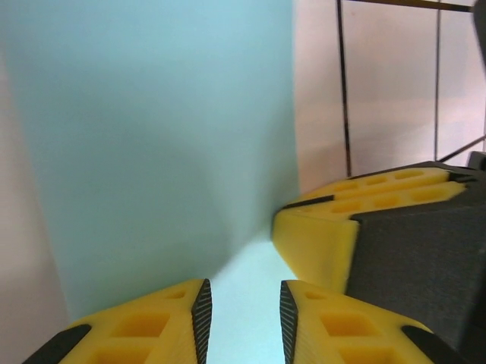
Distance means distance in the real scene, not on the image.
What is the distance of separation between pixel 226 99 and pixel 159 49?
1.04 inches

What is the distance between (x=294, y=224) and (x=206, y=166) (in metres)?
0.037

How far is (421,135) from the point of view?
19.1 centimetres

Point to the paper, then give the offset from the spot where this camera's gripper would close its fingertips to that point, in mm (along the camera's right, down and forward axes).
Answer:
(153, 137), offset (-27, -48, -5)

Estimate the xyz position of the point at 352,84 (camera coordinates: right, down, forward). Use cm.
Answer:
(5.2, -4.7, 14.1)

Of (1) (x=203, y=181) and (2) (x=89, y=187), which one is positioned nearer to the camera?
(2) (x=89, y=187)

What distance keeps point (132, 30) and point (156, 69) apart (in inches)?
0.46

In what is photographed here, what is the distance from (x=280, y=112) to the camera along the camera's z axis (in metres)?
0.117

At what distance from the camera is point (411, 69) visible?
0.173 metres

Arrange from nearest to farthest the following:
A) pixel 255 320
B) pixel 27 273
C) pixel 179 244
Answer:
1. pixel 27 273
2. pixel 179 244
3. pixel 255 320

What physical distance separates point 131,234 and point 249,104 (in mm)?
59

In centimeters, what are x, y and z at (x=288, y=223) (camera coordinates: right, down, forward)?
(1.7, 1.5, 11.1)

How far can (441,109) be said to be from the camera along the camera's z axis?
0.666 ft

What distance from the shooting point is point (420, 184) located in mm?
107

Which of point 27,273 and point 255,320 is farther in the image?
point 255,320

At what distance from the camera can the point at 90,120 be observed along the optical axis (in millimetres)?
78

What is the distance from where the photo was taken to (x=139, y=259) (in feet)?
0.298

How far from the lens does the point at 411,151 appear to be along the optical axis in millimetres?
185
